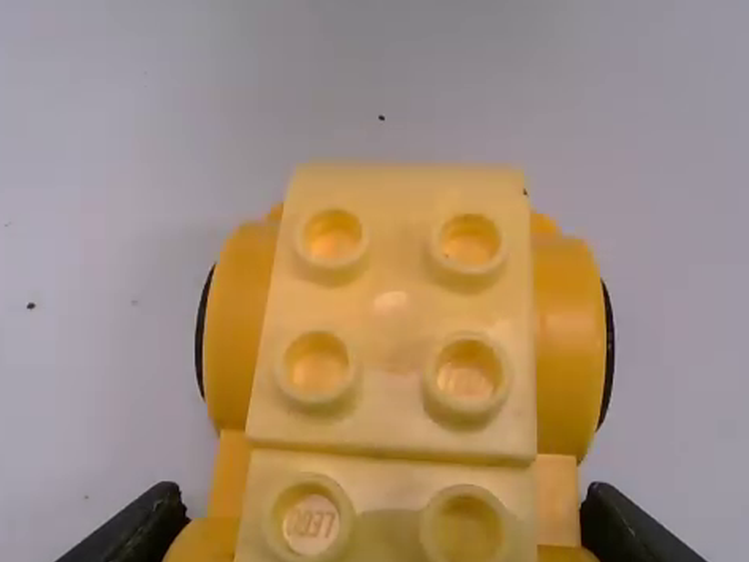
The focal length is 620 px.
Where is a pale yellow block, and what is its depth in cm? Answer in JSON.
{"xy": [396, 349], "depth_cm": 7.1}
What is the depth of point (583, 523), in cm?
9.1
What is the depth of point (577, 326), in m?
0.08
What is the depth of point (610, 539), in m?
0.08
